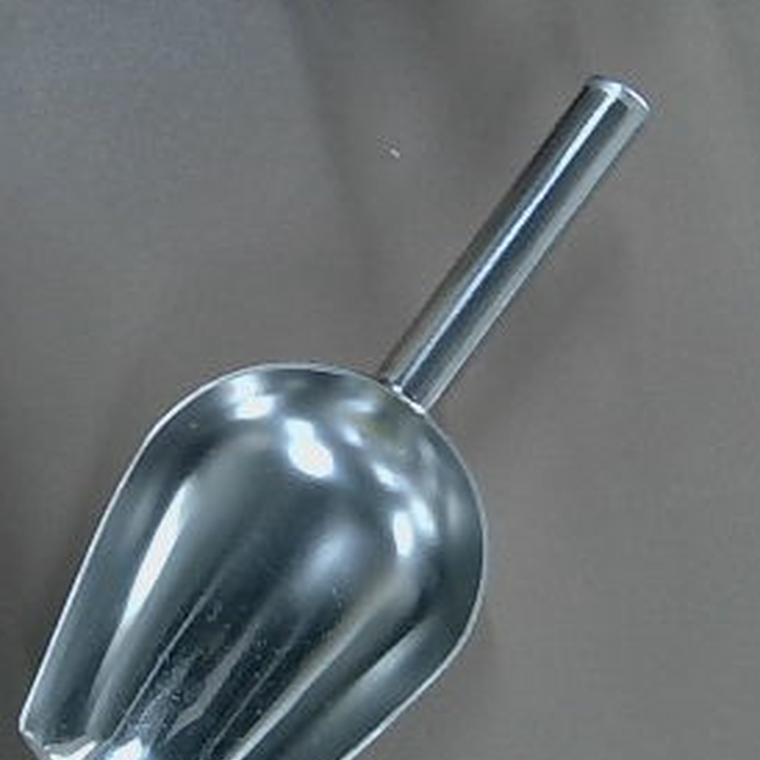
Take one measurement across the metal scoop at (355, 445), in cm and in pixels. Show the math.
Physical size ≈ 7.8 cm
Opposite edges: (273, 363), (485, 575)
Size in the image = √((485 − 273)² + (575 − 363)²) = 300 px
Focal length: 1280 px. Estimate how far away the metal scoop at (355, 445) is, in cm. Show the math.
Distance from the camera = focal length × physical size ÷ size in the image = 1280 × 7.8 ÷ 300 = 33.3 cm
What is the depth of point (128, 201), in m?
0.38
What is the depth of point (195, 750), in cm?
35.9
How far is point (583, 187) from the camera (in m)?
0.33
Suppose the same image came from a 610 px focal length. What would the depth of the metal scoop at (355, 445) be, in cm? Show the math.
Distance from the camera = focal length × physical size ÷ size in the image = 610 × 7.8 ÷ 300 = 15.9 cm
